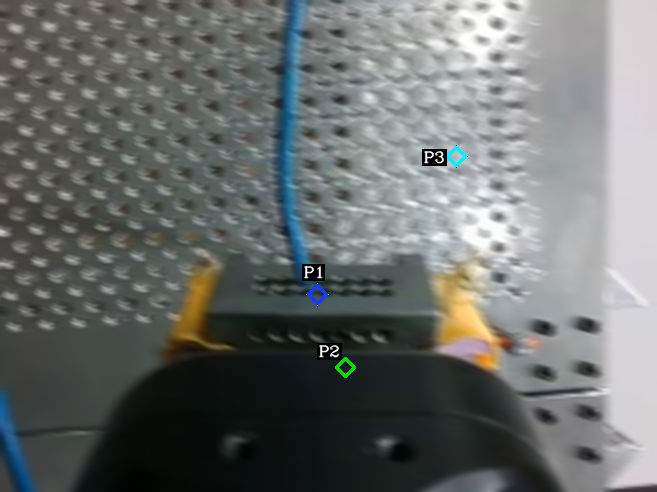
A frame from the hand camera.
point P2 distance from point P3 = 335 mm
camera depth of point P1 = 122 mm
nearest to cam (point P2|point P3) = Point P2
